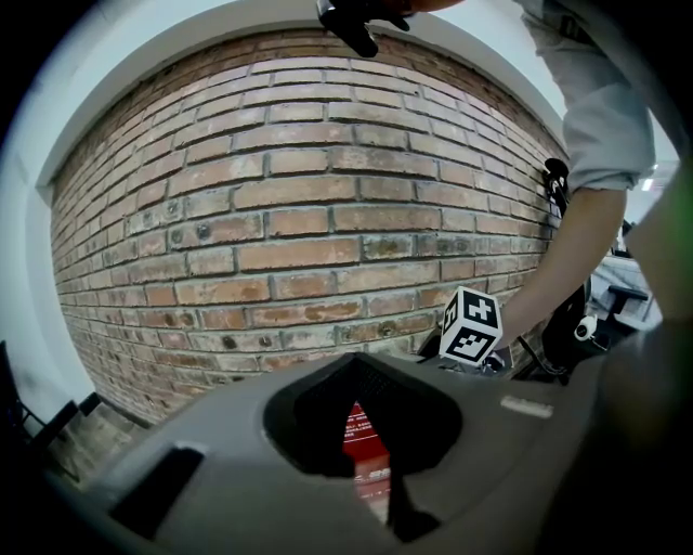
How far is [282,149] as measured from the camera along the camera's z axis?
252 mm

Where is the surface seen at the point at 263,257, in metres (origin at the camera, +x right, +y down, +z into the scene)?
(-0.160, -0.034, 0.284)

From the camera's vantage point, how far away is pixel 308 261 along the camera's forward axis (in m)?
0.299

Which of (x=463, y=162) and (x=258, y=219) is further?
(x=463, y=162)

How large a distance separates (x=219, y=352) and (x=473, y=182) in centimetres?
75.0

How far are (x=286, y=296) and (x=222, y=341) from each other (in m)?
0.195

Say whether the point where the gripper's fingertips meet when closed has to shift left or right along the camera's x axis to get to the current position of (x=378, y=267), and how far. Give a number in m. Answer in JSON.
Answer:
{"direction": "right", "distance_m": 0.051}

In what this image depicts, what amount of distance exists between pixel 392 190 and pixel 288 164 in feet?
0.678

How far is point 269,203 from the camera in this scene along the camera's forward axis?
0.268 meters

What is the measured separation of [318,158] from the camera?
267mm

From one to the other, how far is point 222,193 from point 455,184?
0.503m

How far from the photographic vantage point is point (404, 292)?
34.3 cm

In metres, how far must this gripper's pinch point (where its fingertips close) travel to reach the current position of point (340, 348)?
0.260

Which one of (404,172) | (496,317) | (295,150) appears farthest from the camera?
(404,172)

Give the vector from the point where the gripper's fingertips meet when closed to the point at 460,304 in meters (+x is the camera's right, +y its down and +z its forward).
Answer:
(0.139, -0.016, 0.079)

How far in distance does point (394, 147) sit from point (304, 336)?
439 millimetres

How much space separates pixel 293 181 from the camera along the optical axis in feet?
0.881

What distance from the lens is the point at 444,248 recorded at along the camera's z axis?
34.1cm

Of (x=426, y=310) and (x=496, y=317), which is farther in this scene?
(x=426, y=310)

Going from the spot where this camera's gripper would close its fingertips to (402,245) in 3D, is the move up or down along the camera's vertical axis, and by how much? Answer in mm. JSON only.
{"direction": "up", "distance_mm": 115}

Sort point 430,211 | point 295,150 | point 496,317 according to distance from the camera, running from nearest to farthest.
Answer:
point 496,317 → point 295,150 → point 430,211

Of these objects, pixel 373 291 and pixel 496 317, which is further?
pixel 373 291

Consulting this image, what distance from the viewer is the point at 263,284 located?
29.3 centimetres

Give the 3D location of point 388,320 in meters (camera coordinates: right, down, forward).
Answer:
(0.086, 0.100, 0.349)

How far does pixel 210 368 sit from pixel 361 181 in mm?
554

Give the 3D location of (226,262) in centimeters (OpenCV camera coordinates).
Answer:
(-23.7, -2.4, 27.3)

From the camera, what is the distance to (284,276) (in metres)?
0.297
